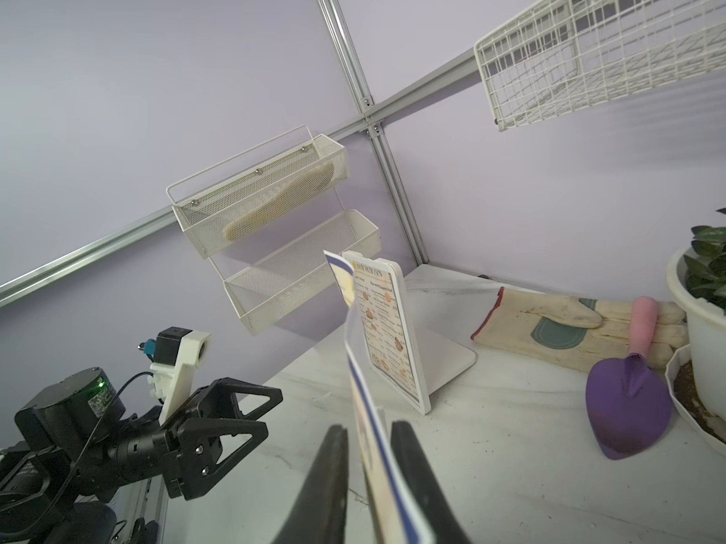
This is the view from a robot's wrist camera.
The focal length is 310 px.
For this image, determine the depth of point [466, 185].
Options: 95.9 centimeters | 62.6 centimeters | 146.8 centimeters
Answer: 62.6 centimeters
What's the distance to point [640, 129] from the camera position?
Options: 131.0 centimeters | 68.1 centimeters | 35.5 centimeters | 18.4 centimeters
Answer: 35.5 centimeters
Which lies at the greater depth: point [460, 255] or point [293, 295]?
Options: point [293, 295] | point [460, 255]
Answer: point [460, 255]
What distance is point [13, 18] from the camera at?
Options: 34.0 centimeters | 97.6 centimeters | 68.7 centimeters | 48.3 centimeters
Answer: 48.3 centimeters
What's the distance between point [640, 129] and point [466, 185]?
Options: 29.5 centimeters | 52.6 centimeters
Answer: 29.5 centimeters
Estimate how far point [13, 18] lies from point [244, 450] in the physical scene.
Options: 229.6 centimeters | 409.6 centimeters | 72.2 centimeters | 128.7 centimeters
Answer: 72.2 centimeters
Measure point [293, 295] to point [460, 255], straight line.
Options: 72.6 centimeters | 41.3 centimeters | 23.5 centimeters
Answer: 41.3 centimeters
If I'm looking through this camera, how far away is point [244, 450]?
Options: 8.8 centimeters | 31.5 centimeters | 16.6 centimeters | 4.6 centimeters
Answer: 31.5 centimeters
